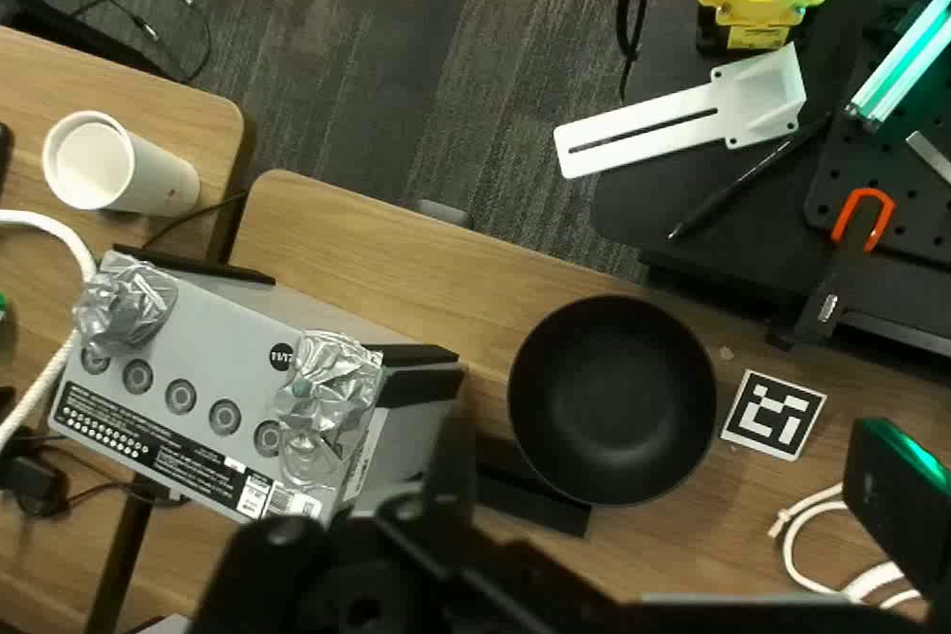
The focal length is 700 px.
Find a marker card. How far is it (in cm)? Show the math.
Location: (773, 415)
Opposite edges: (734, 402), (812, 429)
Apparent size = sqrt((812 - 734)**2 + (429 - 402)**2) = 83 px
Real size ~ 6.6 cm
Distance = focal length * real size / apparent size = 700 * 6.6 / 83 = 55.7 cm
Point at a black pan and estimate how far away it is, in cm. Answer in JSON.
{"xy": [612, 398], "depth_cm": 61.3}
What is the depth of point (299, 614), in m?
0.096
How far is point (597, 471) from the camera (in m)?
0.602
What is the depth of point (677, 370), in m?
0.589
